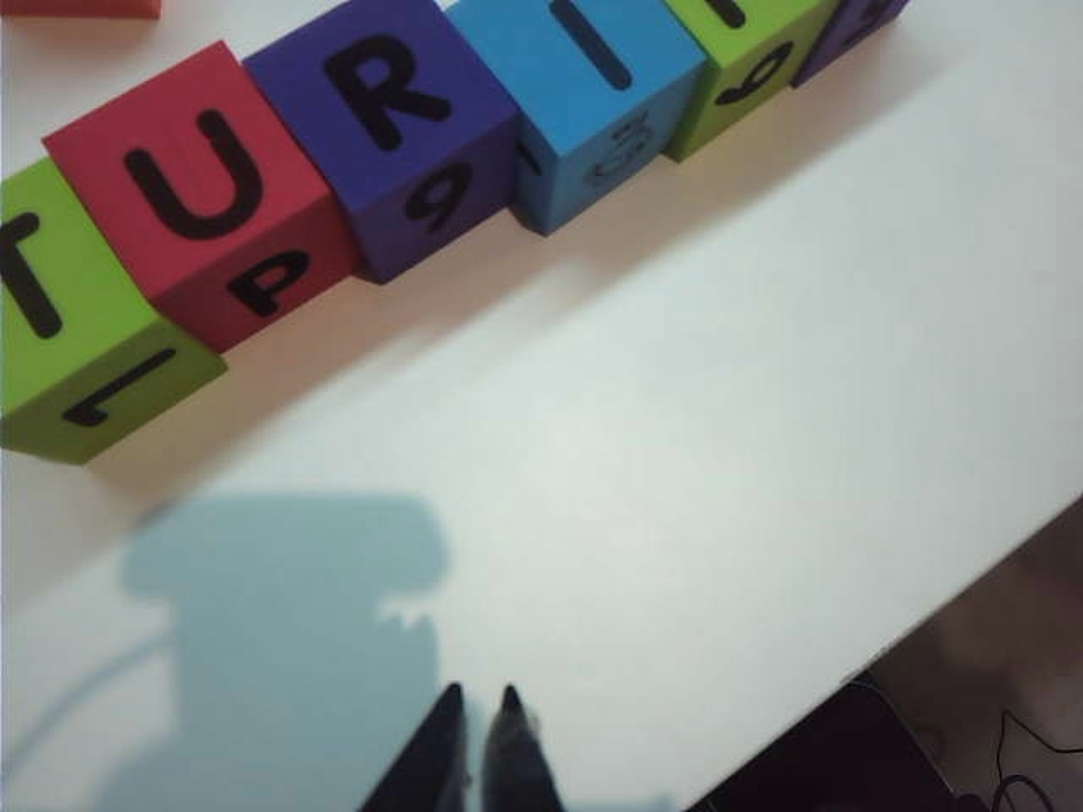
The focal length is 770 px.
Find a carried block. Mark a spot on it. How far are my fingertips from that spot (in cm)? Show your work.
Where the fingertips would meet: at (480, 715), depth ≈ 9.5 cm
Carried block: at (378, 85), depth ≈ 19.6 cm
Forward = object depth − fingertip depth = 19.6 − 9.5 = 10.1 cm
Right of the fingertips ≈ -3.6 cm
Down from the fingertips ≈ -12.0 cm
Total distance = √(forward² + right² + down²) = √(10.1² + (-3.6)² + (-12.0)²) = 16.1 cm
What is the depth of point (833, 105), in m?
0.262
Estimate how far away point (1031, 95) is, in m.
0.268
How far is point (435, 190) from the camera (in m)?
0.206
